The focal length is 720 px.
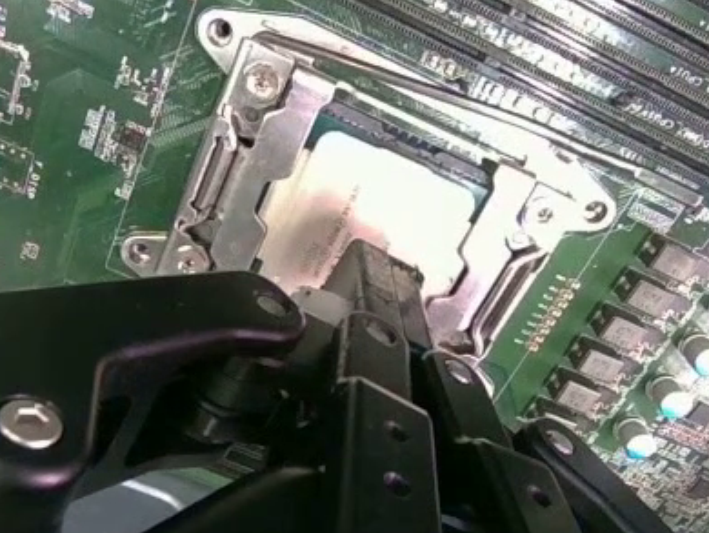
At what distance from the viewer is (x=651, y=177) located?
0.171 metres

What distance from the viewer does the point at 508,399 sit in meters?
0.195

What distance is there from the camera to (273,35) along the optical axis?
15.5 cm

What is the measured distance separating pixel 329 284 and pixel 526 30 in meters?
0.068

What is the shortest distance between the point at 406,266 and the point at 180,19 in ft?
0.241

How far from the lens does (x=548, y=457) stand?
0.380 ft

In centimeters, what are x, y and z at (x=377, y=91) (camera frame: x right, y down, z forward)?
(0.5, -3.8, 16.0)

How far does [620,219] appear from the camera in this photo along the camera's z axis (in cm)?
17.5

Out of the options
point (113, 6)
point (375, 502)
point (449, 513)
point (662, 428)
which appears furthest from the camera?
point (662, 428)

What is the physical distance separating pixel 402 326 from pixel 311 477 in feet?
0.178

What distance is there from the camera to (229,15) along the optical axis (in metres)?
0.155

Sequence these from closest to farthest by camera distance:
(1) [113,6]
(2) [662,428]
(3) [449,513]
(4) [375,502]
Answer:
(4) [375,502] < (3) [449,513] < (1) [113,6] < (2) [662,428]

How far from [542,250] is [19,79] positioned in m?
0.126

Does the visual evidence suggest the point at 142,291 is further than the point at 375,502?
Yes

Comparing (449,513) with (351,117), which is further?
(351,117)

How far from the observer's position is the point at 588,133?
0.543 ft

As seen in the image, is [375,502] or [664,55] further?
[664,55]

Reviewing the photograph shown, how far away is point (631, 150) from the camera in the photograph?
16.7cm

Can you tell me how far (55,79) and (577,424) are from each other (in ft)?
0.511

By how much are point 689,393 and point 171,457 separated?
14.1cm

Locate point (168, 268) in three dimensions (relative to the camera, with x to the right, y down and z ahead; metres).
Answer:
(-0.045, 0.001, 0.174)

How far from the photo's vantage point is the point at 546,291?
0.598 ft

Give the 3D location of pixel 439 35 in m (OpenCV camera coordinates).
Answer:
(0.018, -0.048, 0.157)
